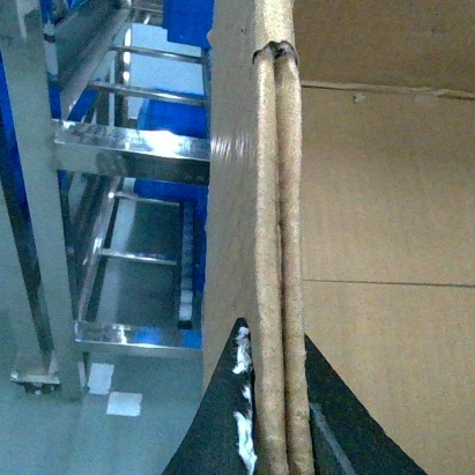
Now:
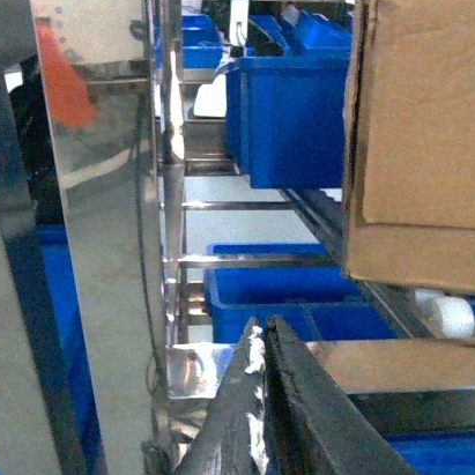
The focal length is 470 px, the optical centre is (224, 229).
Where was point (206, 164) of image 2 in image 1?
[147, 15]
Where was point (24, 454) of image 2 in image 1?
out of view
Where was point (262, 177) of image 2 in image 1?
[175, 33]
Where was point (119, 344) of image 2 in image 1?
[28, 106]
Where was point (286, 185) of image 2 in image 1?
[193, 43]
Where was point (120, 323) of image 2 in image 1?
[28, 94]
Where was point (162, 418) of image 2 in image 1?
[51, 152]
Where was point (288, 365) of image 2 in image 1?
on the gripper
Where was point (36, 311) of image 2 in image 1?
out of view
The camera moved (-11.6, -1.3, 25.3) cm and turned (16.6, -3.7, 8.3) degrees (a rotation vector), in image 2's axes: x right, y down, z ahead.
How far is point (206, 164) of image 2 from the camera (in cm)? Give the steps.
In image 1: (147, 15)
Lens distortion: small
With the camera's turn undone = (147, 15) rotated by (-16.6, 3.7, -8.3) degrees = (165, 174)
Disparity in x = 165 - 206 = -41 px
Pixels from centre = 165 - 224 = -59 px
Depth = (focal length * move right - pixels from centre * move ahead) / disparity = (470 * (-11.6) - (-59) * 25.3) / (-41) = (-5452 - (-1492.7)) / (-41) = -3959.3 / (-41) = 96.6 cm
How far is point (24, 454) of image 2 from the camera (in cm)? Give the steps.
In image 1: out of view, so can't triangulate
Depth by eye ≈ 24.5 cm
